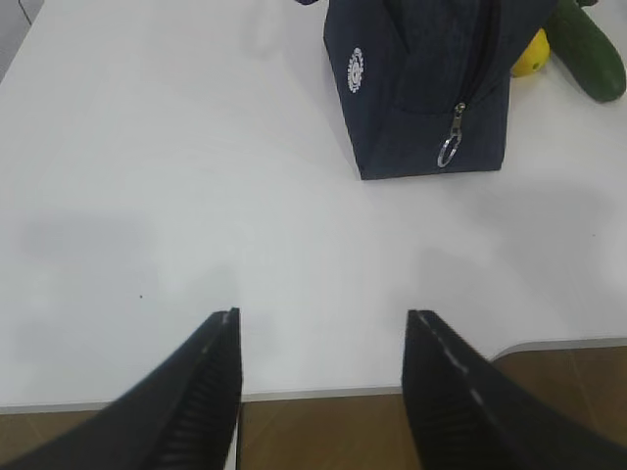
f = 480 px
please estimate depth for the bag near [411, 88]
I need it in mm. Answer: ~343 millimetres
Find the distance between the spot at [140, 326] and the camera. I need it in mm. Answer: ~355 millimetres
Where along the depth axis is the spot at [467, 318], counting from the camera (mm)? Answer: ~349 millimetres
